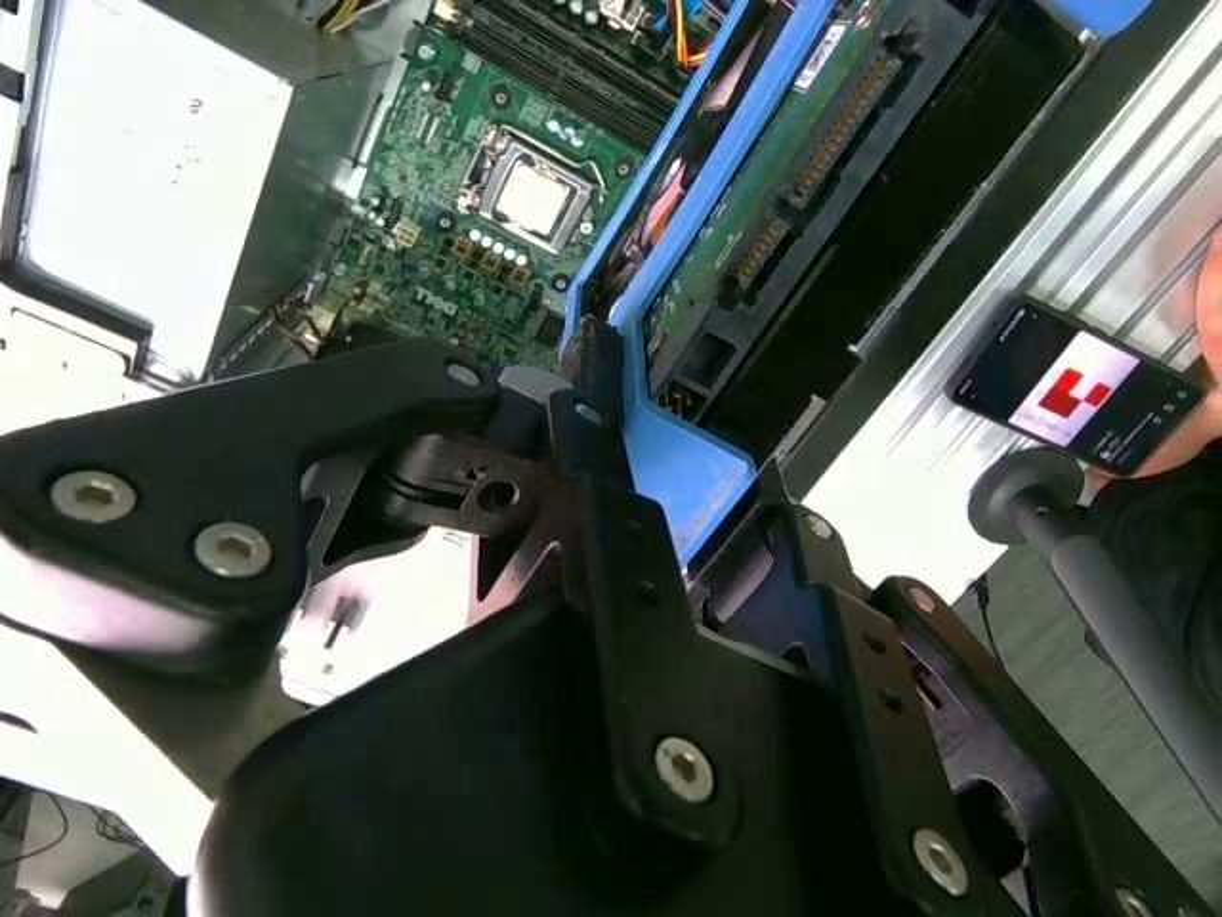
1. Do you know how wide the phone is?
7.9 centimeters
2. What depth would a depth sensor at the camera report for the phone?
48.6 centimeters
